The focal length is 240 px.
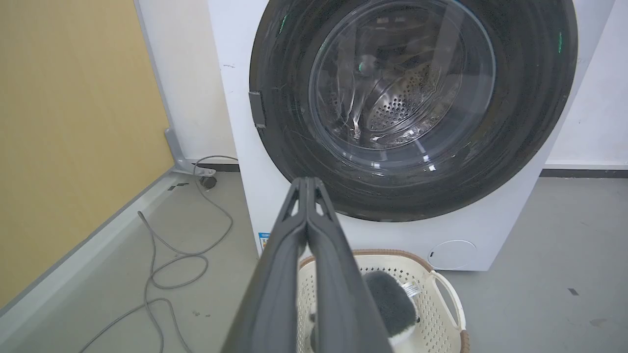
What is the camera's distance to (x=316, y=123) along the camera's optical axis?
1.522 feet

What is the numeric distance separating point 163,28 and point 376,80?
2.888 feet

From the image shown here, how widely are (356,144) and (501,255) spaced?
1.917 feet

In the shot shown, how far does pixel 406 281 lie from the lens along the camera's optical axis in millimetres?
512

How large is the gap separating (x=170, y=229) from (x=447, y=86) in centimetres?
93.7

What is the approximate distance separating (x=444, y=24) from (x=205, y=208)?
0.937 metres

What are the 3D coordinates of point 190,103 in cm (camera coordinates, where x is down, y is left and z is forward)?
(-28.9, 51.4, 101.4)

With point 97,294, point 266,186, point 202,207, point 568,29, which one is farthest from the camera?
point 202,207

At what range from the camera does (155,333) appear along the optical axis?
0.548 m

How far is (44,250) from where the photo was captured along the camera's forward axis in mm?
601

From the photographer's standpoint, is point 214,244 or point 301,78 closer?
point 301,78

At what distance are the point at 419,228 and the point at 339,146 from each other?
271mm

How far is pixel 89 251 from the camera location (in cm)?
73.4

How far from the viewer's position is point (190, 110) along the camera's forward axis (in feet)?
3.386

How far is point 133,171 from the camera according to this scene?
2.876ft

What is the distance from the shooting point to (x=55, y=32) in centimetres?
58.1

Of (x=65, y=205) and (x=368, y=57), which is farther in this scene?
(x=65, y=205)

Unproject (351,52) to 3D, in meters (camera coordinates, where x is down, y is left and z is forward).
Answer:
(-0.201, -0.068, 0.403)

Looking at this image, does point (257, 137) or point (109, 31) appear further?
point (109, 31)

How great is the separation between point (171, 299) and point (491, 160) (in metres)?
0.800

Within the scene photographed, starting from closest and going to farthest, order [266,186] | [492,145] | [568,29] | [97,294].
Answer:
1. [568,29]
2. [492,145]
3. [266,186]
4. [97,294]

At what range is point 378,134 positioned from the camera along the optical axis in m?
0.486

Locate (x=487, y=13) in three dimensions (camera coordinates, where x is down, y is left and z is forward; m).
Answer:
(-0.218, -0.244, 0.315)
